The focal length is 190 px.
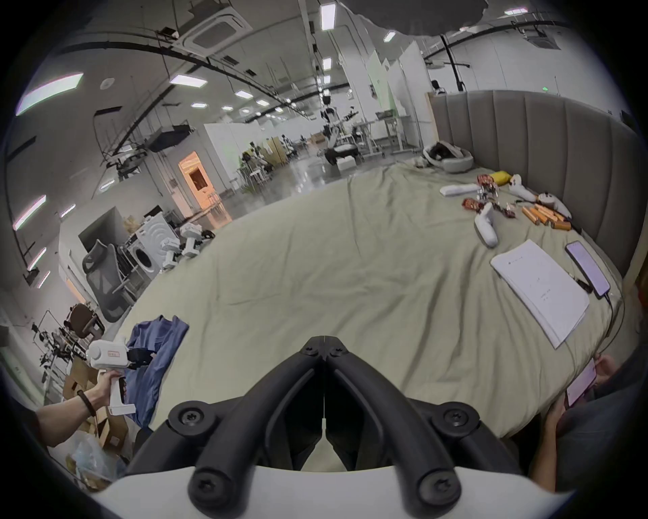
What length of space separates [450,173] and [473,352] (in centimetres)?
76.7

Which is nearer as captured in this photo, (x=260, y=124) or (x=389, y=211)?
(x=389, y=211)

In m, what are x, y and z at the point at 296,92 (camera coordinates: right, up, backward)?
(-1.017, 6.186, -5.305)

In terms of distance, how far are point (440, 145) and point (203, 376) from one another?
1241 mm

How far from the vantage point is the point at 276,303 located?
0.434 metres

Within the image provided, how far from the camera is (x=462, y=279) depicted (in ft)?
1.010

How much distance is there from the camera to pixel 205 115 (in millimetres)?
4982

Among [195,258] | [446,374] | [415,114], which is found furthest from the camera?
[415,114]

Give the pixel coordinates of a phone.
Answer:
[586,269]

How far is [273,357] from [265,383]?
29.5 centimetres

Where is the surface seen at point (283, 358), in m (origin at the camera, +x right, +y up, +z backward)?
(-0.073, -0.178, -0.314)

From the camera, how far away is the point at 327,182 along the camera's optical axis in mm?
3116

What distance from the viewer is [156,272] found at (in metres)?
2.073

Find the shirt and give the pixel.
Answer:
[154, 347]

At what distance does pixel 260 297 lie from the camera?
471 millimetres

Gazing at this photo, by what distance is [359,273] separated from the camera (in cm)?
42.3

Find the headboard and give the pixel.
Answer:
[547, 148]

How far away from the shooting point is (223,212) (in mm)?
4487

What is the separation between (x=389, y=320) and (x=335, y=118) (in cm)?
424.0

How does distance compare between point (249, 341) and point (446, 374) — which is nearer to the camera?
point (446, 374)
